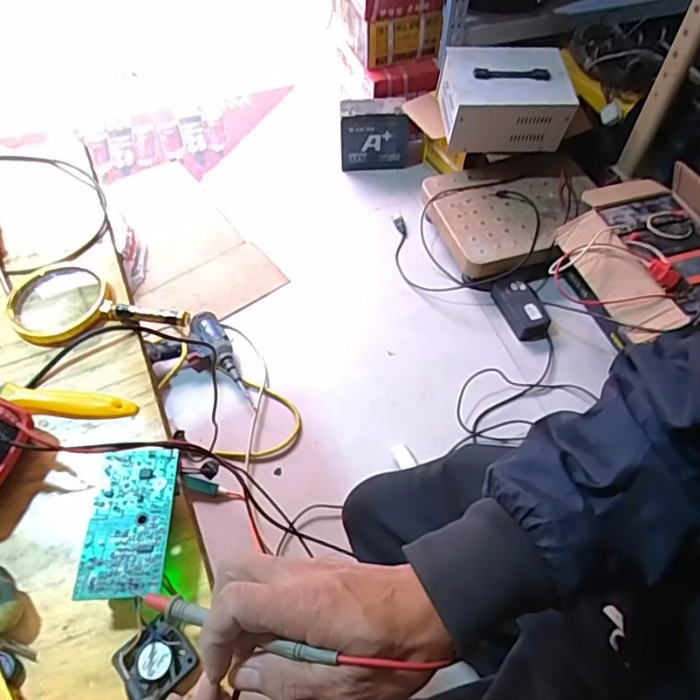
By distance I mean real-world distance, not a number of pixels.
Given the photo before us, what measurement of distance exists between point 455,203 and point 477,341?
34.2 centimetres

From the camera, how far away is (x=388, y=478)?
2.319 ft

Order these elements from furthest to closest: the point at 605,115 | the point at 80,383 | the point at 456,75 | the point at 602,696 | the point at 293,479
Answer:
1. the point at 605,115
2. the point at 456,75
3. the point at 293,479
4. the point at 80,383
5. the point at 602,696

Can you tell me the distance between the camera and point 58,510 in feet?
1.297

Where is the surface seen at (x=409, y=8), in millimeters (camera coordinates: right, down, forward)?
(139, -794, 1229)

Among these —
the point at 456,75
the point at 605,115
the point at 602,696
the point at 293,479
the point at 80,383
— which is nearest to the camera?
the point at 602,696

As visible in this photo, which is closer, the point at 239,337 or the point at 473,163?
the point at 239,337

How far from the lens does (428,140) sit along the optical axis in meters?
1.331

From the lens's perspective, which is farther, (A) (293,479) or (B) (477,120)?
(B) (477,120)

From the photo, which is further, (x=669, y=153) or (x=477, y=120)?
(x=669, y=153)

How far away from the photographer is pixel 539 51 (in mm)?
1159

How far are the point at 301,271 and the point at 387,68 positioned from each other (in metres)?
0.562

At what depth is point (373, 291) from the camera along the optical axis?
1.217m

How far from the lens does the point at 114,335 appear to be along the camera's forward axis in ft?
1.586

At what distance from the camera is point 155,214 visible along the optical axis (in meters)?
1.310

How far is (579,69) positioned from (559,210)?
0.339m

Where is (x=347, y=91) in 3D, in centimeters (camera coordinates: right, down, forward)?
(-0.6, -75.0, 153.2)

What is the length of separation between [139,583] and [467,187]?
1.153 metres

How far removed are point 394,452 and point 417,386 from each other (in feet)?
0.595

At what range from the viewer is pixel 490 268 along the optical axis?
1.165m

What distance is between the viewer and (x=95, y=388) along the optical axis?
455mm

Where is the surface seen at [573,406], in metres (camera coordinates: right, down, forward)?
(0.441, 0.111, 1.046)

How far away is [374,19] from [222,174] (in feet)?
1.780
